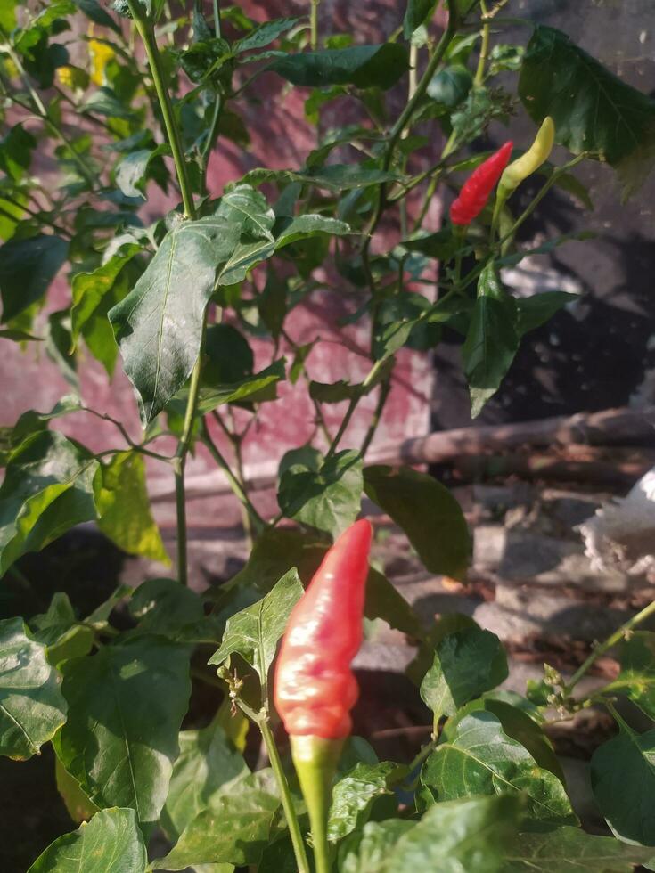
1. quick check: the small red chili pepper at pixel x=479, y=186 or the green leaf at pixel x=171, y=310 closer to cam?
The green leaf
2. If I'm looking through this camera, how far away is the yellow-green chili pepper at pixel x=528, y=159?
27.6 centimeters
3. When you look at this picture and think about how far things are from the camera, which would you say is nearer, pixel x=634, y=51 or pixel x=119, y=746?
Pixel x=119, y=746
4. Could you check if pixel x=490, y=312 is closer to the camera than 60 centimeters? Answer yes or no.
Yes
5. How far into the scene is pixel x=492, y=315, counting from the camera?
29.1 centimeters
